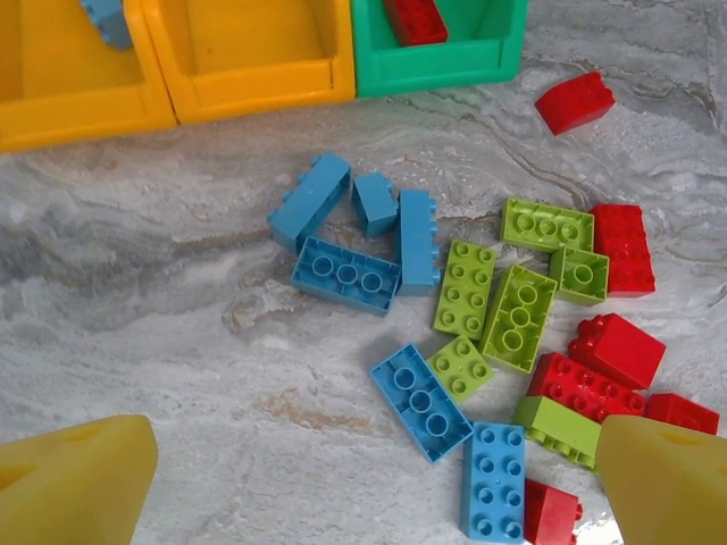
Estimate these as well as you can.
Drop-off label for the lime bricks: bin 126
1. Quick one: depth of the matt marbled tabletop near (x=170, y=341) (mm)? A rough figure will do.
Around 279 mm.
2. I need to know which of pixel (x=445, y=47) and pixel (x=474, y=526) is farther from the camera.
Pixel (x=445, y=47) is further away.
3. Depth of pixel (x=509, y=409) from the viewer (mm)? A rough figure will do.
285 mm.
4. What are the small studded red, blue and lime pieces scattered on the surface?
Toy building bricks
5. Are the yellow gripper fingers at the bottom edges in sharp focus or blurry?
Blurry
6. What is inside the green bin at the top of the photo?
A red brick
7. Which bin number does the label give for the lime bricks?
The label says the lime bricks go in bin 126.
